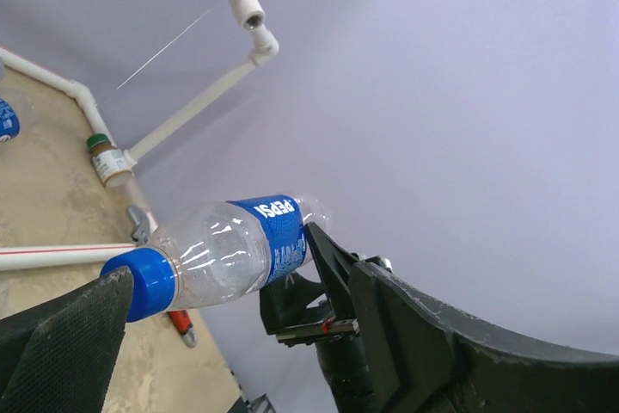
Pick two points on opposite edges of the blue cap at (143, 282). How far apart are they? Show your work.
Real size ≈ 3.0 cm
Edges: (126, 253), (160, 312)
Apparent size = √((160 − 126)² + (312 − 253)²) = 68 px
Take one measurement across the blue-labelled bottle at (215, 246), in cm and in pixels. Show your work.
Real size ≈ 5.7 cm
Edges: (202, 205), (233, 300)
Apparent size = √((233 − 202)² + (300 − 205)²) = 100 px
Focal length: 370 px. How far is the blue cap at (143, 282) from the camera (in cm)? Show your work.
Depth = focal length × real size / apparent size = 370 × 3.0 / 68 = 16.3 cm
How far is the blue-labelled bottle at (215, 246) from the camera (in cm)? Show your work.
Depth = focal length × real size / apparent size = 370 × 5.7 / 100 = 21.1 cm
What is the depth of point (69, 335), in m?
0.094
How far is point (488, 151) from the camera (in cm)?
61.9
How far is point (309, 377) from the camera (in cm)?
68.6
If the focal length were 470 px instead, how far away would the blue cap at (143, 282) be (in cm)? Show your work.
Depth = focal length × real size / apparent size = 470 × 3.0 / 68 = 20.7 cm
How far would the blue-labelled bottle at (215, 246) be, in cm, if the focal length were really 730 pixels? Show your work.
Depth = focal length × real size / apparent size = 730 × 5.7 / 100 = 41.6 cm
